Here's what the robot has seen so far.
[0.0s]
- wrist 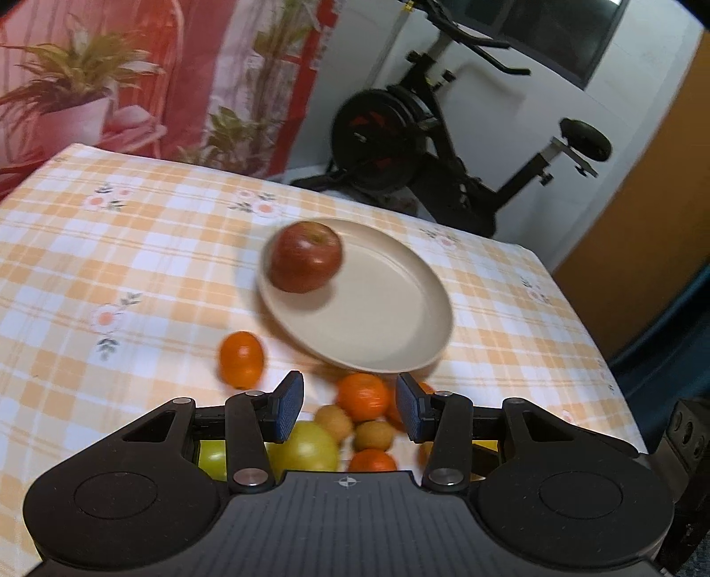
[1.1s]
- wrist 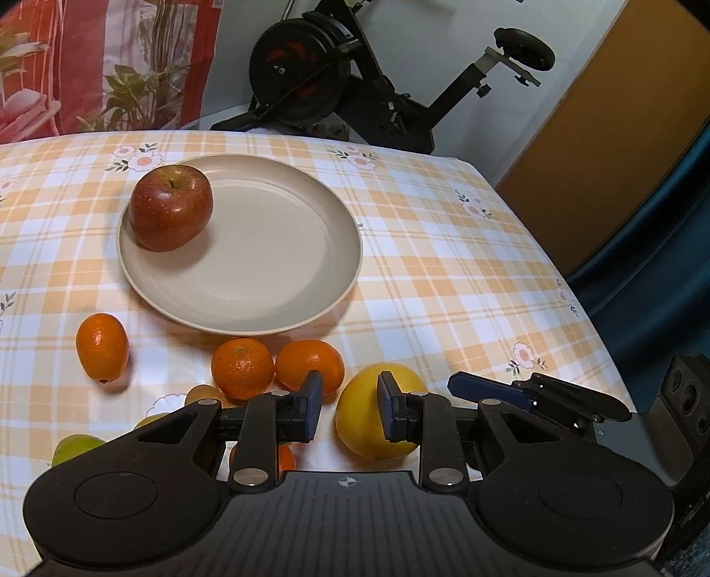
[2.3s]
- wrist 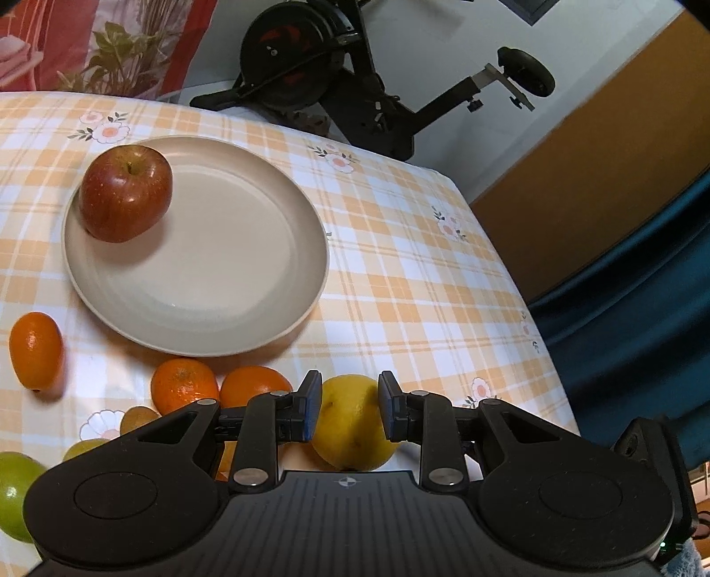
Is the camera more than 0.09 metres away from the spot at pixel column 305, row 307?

Yes

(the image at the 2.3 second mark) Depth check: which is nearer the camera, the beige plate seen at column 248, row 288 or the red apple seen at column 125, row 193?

red apple

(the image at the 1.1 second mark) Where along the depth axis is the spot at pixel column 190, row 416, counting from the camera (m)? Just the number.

0.083

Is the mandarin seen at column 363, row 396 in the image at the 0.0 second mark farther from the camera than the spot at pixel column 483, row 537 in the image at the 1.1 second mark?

Yes

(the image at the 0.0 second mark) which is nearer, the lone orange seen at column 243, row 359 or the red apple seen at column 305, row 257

lone orange

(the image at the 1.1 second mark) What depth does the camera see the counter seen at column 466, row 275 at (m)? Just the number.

0.338

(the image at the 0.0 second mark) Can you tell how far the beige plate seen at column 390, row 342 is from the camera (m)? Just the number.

0.299

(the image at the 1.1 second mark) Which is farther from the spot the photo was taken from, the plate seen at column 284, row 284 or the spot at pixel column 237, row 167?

spot at pixel column 237, row 167

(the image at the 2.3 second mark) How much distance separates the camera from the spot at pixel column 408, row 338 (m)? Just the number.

0.285

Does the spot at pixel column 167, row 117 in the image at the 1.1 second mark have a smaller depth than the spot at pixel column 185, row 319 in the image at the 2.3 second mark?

No

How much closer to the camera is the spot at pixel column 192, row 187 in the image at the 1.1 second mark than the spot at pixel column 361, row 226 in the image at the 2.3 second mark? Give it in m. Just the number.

0.130

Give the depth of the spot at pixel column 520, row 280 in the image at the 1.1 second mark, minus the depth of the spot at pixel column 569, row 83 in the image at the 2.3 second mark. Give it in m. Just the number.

-0.448

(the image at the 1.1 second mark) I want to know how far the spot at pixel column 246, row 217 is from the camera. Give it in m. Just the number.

0.272

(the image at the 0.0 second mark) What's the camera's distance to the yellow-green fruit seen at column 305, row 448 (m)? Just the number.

0.170

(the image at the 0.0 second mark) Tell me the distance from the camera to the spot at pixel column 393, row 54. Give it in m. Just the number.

1.289

